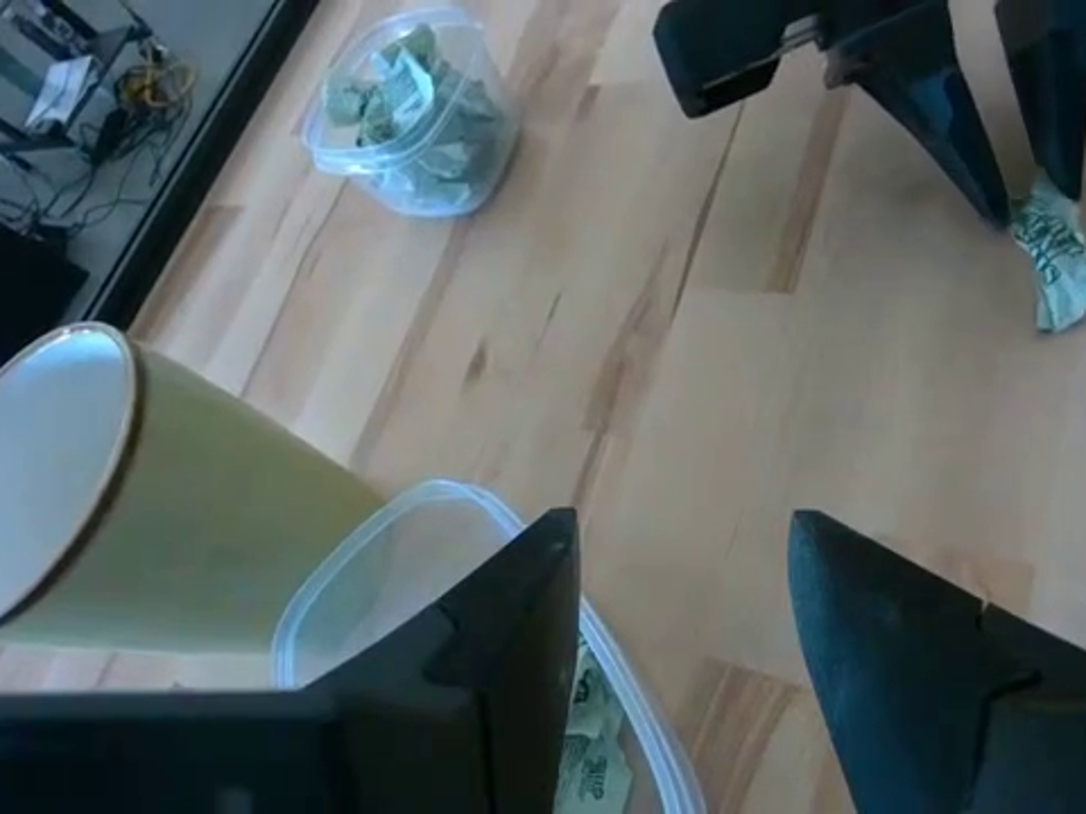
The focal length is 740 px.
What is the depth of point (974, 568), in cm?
20.2
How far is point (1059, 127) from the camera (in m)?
0.216
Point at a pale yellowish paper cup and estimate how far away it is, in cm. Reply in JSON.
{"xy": [127, 518], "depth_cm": 19.2}
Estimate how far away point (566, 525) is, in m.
0.100
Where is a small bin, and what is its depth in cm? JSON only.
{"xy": [410, 132], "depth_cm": 31.2}
